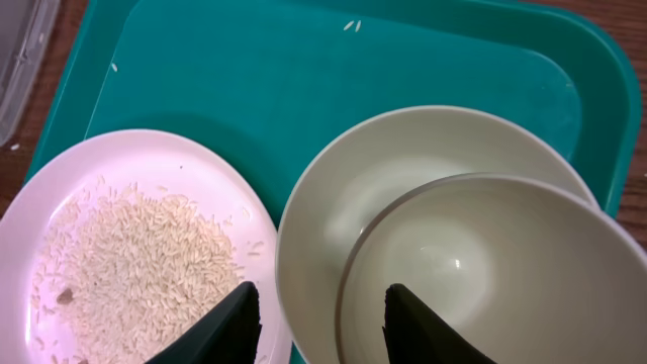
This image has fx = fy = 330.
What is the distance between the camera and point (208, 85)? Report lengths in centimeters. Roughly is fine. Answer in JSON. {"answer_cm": 20}
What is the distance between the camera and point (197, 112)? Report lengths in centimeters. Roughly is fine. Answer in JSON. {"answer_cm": 20}
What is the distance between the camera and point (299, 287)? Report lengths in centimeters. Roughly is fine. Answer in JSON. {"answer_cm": 13}
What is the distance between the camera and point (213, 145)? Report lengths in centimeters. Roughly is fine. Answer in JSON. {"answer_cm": 19}
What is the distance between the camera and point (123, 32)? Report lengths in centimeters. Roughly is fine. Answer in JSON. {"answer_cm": 21}
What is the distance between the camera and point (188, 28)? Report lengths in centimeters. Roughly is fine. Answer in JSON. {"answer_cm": 20}
